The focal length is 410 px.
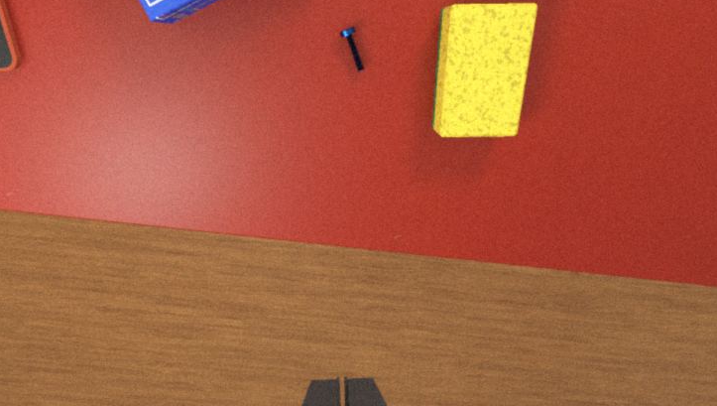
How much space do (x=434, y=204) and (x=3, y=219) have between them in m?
1.471

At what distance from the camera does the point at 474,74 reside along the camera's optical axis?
290 millimetres

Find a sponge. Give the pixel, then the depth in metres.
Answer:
(482, 68), 0.289 metres

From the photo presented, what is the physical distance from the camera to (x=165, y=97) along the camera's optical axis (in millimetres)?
313

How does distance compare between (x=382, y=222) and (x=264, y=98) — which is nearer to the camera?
(x=264, y=98)

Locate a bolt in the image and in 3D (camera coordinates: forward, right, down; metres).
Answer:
(352, 47), at (0.301, -0.004, -0.114)

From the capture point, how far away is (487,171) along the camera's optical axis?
35.1 centimetres

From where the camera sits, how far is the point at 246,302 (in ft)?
4.551

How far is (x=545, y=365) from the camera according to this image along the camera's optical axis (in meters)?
1.559

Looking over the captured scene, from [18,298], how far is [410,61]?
1.638 m

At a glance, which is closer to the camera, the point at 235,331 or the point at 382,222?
the point at 382,222

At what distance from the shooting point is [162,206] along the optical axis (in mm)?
346

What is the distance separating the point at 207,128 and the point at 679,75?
14.61 inches

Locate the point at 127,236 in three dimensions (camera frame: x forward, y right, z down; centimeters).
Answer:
(127.3, -74.3, 10.8)

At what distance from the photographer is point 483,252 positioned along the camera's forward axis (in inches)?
14.93

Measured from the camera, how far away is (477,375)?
156.1cm

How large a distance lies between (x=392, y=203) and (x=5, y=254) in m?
1.506

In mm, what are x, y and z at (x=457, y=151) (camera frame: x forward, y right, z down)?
(343, 82, -42)
